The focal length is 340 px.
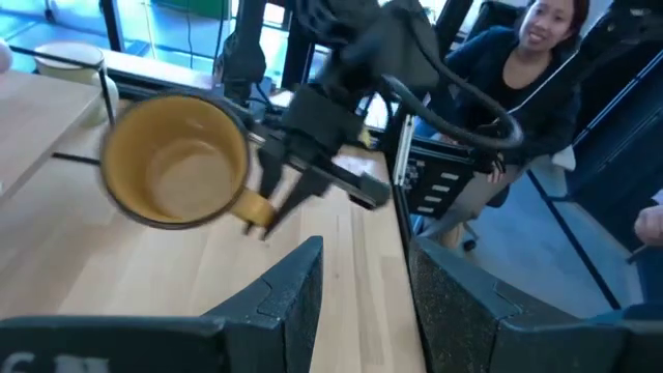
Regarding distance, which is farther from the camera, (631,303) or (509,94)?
(631,303)

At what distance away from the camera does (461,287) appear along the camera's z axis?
0.071 m

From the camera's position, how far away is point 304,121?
0.265 meters

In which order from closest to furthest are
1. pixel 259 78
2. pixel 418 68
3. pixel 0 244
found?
pixel 418 68, pixel 0 244, pixel 259 78

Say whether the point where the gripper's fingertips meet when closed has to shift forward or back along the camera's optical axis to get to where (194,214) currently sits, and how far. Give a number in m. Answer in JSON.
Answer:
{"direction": "forward", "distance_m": 0.164}

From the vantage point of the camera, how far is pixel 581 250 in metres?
2.163

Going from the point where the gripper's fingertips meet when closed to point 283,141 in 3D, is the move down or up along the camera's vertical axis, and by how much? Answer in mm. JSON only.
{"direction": "up", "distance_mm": 63}

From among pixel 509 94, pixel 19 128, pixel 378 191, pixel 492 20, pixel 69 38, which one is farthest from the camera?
pixel 69 38

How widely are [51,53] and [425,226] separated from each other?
144.7 centimetres

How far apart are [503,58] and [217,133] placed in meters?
1.341

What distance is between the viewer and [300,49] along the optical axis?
1092 millimetres

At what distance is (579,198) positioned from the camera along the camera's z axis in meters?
2.546

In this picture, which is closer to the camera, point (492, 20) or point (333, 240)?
point (333, 240)

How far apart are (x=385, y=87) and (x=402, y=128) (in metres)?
0.481

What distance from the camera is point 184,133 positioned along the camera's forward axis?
29.6 cm

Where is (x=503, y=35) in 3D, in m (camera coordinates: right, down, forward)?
(0.653, -0.594, 1.279)

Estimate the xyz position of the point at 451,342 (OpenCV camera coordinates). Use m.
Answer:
(0.027, 0.035, 0.076)

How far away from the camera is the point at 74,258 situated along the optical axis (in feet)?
1.460

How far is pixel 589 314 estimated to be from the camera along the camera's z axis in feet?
5.873

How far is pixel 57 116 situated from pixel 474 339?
0.521 m

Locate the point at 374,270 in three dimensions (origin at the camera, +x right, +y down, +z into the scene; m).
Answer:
(0.067, 0.136, 0.563)

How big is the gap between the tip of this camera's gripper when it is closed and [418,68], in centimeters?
21.1

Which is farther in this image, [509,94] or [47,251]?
[509,94]

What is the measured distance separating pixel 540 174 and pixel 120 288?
3028mm

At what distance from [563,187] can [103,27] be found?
12.371 feet

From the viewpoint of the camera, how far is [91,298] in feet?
1.365

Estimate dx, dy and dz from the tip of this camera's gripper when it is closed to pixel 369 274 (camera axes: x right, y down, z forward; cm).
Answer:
(4.8, 12.0, 44.6)
